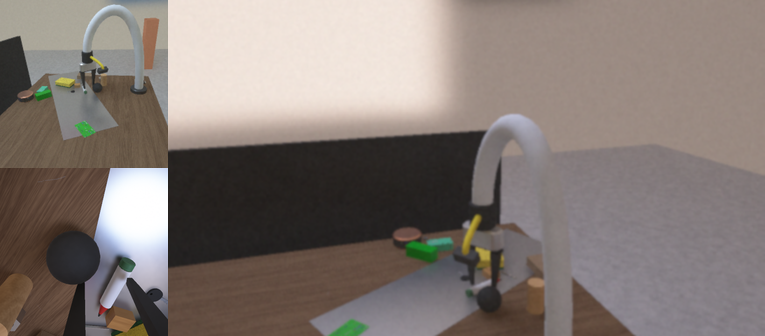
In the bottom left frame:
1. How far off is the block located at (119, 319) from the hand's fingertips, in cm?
That's about 8.6 centimetres.
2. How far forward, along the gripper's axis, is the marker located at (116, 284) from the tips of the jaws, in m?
The marker located at (116, 284) is 0.008 metres ahead.
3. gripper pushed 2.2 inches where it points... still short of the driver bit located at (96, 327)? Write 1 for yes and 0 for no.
0
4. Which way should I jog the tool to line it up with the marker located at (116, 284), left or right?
Right.
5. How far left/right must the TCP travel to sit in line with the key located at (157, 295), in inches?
Approximately 3.4 inches to the right.
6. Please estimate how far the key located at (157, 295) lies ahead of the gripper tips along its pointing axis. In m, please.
0.023 metres from the fingertips.
